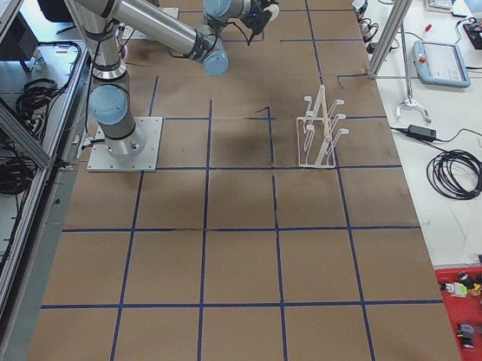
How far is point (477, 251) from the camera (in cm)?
108.3
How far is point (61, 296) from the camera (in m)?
0.958
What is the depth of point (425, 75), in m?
1.469
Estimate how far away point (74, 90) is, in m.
2.292
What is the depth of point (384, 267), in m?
0.989
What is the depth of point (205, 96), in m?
1.358
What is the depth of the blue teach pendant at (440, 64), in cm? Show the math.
Actual size: about 23.9 cm
Edges: (414, 61), (466, 66)
Size in pixels = sqrt((466 - 414)^2 + (66 - 61)^2) = 52 px
Focal length: about 320 px
Distance from the camera = focal length * actual size / size in pixels = 320 * 23.9 / 52 = 147.1 cm
